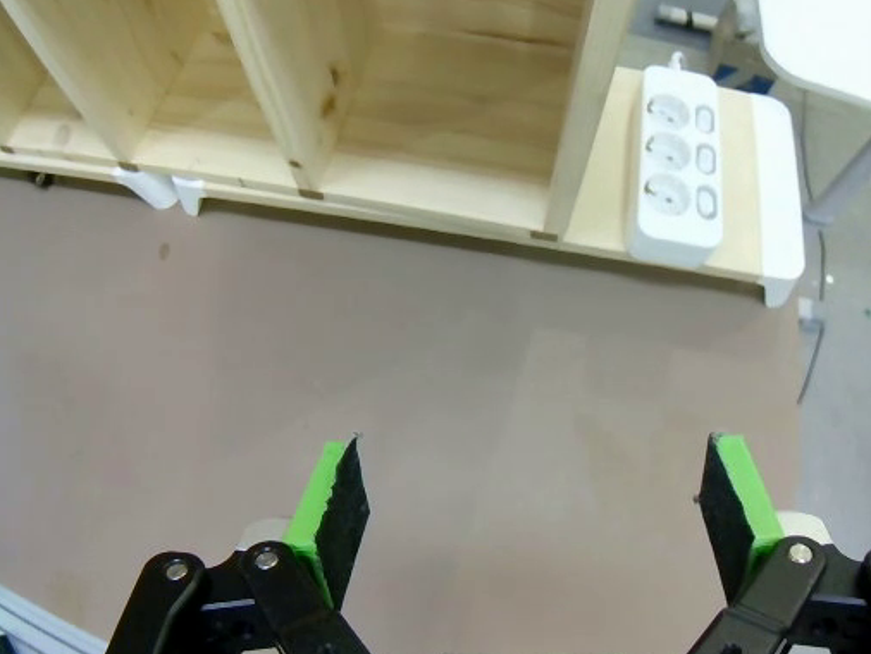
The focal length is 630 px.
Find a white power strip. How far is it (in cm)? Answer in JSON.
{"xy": [675, 231], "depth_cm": 45.6}
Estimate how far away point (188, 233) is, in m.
0.526
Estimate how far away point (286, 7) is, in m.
0.339
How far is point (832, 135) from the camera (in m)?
1.765
